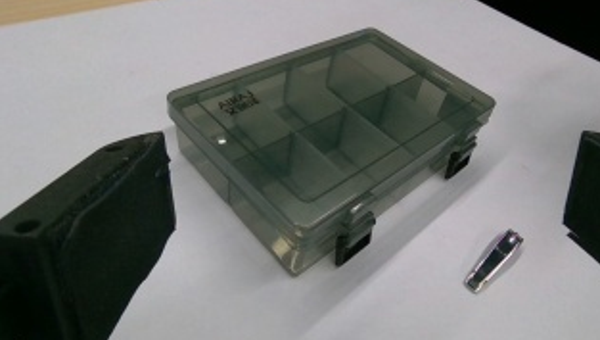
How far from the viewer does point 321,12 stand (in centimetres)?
46.8

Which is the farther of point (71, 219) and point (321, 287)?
point (321, 287)

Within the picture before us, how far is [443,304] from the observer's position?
0.237 meters

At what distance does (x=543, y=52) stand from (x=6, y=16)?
1.941 feet

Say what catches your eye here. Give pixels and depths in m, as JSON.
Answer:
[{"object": "box", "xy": [330, 143], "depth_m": 0.302}]

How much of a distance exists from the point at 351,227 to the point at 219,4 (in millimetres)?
326

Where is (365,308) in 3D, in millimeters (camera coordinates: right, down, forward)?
(37, 76, 230)

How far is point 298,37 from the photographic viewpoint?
423 mm

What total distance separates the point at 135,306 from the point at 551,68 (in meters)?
0.491

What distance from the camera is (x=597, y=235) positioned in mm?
82

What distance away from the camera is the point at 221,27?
41.6 cm

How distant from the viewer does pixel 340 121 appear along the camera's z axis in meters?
0.290

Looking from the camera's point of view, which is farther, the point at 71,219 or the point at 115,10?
the point at 115,10

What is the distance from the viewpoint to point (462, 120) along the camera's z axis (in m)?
0.283

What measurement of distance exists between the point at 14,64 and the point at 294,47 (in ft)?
0.754

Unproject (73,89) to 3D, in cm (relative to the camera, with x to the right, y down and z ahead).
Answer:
(-16.9, -6.1, 32.7)

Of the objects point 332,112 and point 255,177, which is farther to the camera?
point 332,112

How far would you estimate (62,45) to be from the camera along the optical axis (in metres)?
0.364
